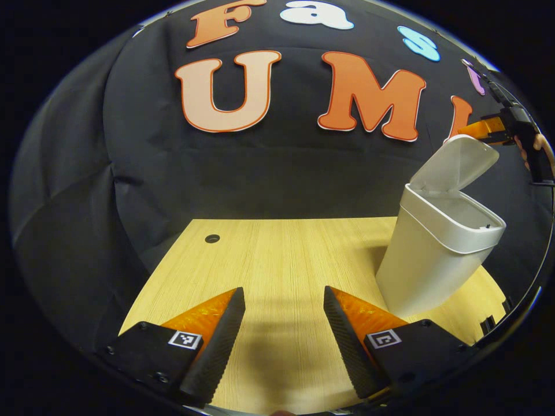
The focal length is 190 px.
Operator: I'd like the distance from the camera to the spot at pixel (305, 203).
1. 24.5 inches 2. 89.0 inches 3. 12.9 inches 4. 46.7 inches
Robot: 1
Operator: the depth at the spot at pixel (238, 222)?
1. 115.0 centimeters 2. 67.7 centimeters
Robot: 2
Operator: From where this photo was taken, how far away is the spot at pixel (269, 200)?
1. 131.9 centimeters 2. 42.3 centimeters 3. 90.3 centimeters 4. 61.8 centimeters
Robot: 4
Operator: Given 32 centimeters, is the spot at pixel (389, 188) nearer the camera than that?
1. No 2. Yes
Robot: 1
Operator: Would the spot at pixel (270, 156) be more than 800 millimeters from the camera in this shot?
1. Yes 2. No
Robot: 2
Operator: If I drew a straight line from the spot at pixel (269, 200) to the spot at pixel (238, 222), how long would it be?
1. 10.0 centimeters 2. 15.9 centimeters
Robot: 2
